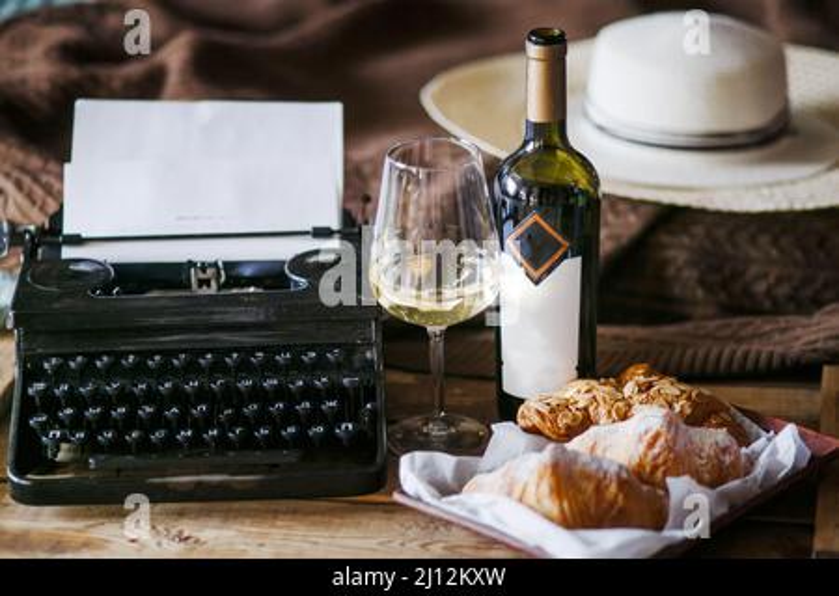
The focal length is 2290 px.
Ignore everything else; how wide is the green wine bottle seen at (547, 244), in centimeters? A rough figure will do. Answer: I'd put it at 7 centimeters.
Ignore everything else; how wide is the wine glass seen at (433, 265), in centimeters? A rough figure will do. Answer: I'd put it at 10 centimeters.
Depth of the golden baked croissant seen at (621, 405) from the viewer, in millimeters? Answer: It's 1715 millimeters away.
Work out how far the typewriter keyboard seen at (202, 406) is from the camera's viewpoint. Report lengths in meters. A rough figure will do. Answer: The camera is 1.75 meters from the typewriter keyboard seen at (202, 406).
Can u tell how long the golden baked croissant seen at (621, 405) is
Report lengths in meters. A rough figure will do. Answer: That's around 0.15 meters.
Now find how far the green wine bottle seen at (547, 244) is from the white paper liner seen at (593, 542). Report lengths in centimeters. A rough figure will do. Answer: 27 centimeters
